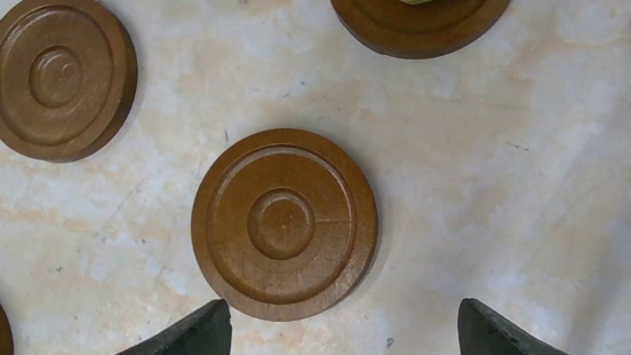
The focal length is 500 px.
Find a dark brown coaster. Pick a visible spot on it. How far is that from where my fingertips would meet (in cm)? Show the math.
Where the fingertips would meet: at (343, 310), depth: about 14.9 cm
Dark brown coaster: at (284, 214), depth: about 28.6 cm
Forward = object depth - fingertip depth = 28.6 - 14.9 = 13.7 cm
Right of the fingertips: about -3.8 cm
Down from the fingertips: about -3.6 cm
Distance = sqrt(forward^2 + right^2 + down^2) = sqrt(13.7^2 + (-3.8)^2 + (-3.6)^2) = 14.7 cm
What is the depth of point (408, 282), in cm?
27.8
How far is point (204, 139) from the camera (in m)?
0.303
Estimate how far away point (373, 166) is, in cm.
28.3
